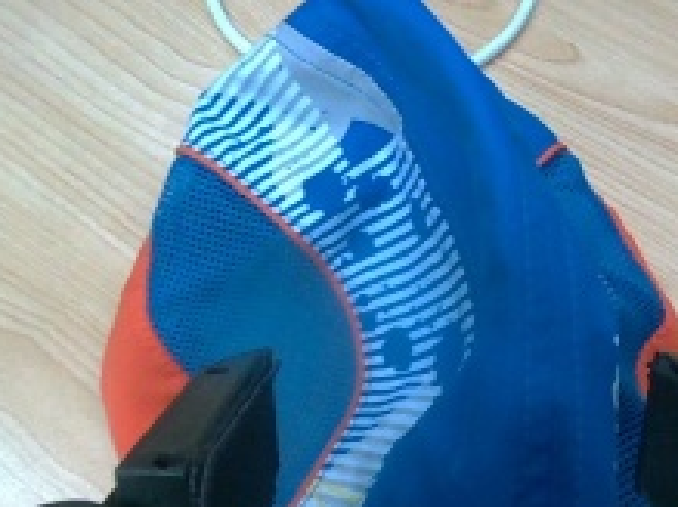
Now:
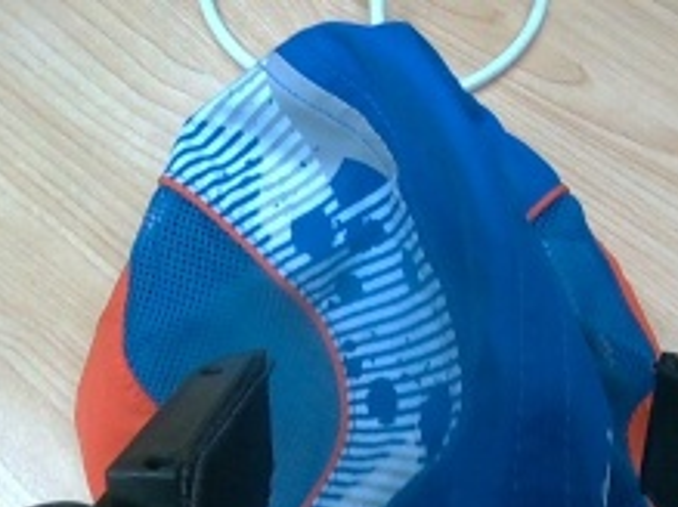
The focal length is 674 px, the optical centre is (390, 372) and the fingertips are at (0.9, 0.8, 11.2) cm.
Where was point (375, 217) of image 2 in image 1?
[383, 174]
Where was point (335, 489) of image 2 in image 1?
[355, 433]
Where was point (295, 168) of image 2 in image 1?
[306, 132]
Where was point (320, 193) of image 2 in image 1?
[330, 153]
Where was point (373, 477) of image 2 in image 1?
[391, 418]
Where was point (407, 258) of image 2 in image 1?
[415, 206]
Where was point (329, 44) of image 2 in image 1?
[335, 9]
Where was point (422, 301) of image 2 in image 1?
[431, 247]
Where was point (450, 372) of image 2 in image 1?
[462, 309]
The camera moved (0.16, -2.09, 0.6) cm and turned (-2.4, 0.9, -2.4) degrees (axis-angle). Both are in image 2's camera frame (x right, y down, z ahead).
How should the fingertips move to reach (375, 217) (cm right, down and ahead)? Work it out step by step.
Same point in image 1: (383, 174)
Lens distortion: small
With the camera's turn undone = (383, 174) rotated by (2.4, -0.9, 2.4) degrees = (381, 143)
Parallax in y = 143 - 217 = -74 px
Pixels from centre = 143 - 372 = -229 px
Depth = (focal length * move down - pixels from centre * move ahead) / parallax = (674 * (-2.09) - (-229) * 0.6) / (-74) = (-1408.66 - (-137.4)) / (-74) = -1271.26 / (-74) = 17.2 cm
Right of the camera = (x - centre x) * depth / focal length = (375 - 390) * 17.2 / 674 = -0.4 cm
Down from the camera = (y - centre y) * depth / focal length = (217 - 372) * 17.2 / 674 = -4.0 cm
Offset = (right, down, depth) - fingertips = (-0.4, -4.0, 17.2) - (0.9, 0.8, 11.2) = (-1.3, -4.8, 6.0) cm
If I closed now, would that point be between the fingertips? no
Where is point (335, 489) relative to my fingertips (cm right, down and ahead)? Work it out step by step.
Same point in image 1: (355, 433)
Lens distortion: small
With the camera's turn undone = (355, 433) rotated by (2.4, -0.9, 2.4) degrees = (343, 403)
Parallax in y = 403 - 489 = -86 px
Pixels from centre = 403 - 372 = 31 px
Depth = (focal length * move down - pixels from centre * move ahead) / parallax = (674 * (-2.09) - 31 * 0.6) / (-86) = (-1408.66 - 18.6) / (-86) = -1427.26 / (-86) = 16.6 cm
Right of the camera = (x - centre x) * depth / focal length = (335 - 390) * 16.6 / 674 = -1.4 cm
Down from the camera = (y - centre y) * depth / focal length = (489 - 372) * 16.6 / 674 = 2.9 cm
Offset = (right, down, depth) - fingertips = (-1.4, 2.9, 16.6) - (0.9, 0.8, 11.2) = (-2.3, 2.1, 5.4) cm
If I closed now, would that point be between the fingertips? no
